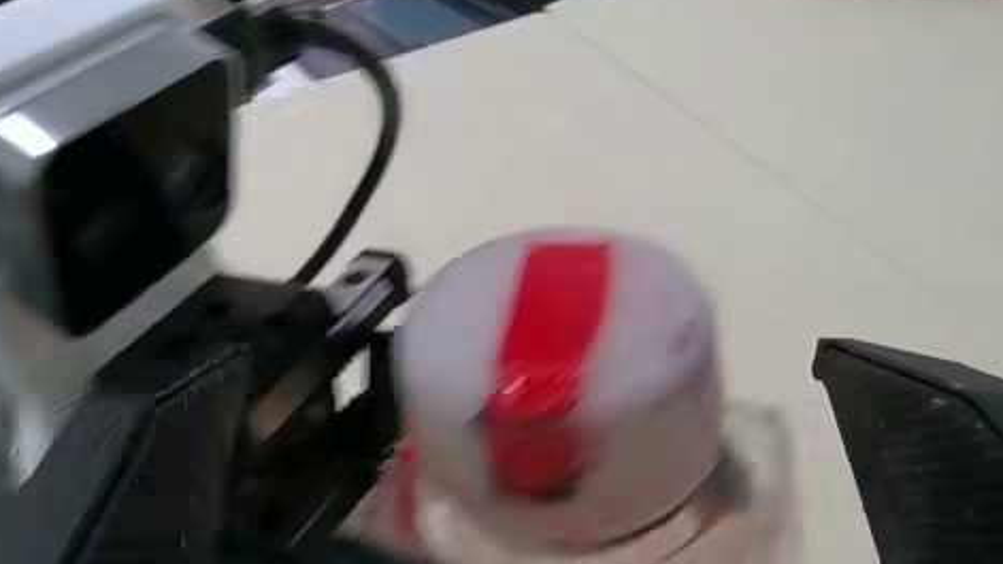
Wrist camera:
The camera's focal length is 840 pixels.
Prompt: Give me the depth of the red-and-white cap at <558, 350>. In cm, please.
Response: about 8.7 cm

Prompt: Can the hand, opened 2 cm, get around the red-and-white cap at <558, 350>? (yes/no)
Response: no

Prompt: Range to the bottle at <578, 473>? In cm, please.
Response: about 8.7 cm

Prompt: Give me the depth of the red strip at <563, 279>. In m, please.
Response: about 0.096 m

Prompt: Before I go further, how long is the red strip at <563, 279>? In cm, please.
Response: about 3.0 cm

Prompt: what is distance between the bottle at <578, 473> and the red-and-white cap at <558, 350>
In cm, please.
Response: about 1.3 cm

